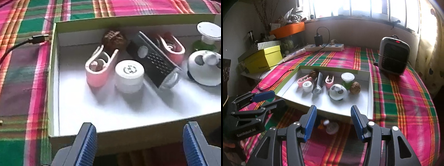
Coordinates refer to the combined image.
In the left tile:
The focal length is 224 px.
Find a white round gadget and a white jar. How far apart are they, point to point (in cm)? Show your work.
White round gadget: at (208, 65), depth ≈ 22.7 cm
White jar: at (128, 74), depth ≈ 20.4 cm
Offset in the image plane ≈ 8.3 cm
Depth offset = 22.7 - 20.4 = 2.3 cm
Distance = sqrt(offset in the image plane^2 + depth offset^2) = sqrt(8.3^2 + 2.3^2) = 8.6 cm
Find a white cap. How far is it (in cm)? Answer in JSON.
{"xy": [208, 34], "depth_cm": 24.4}
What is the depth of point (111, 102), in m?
0.203
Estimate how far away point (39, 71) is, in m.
0.226
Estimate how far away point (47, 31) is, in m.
0.279
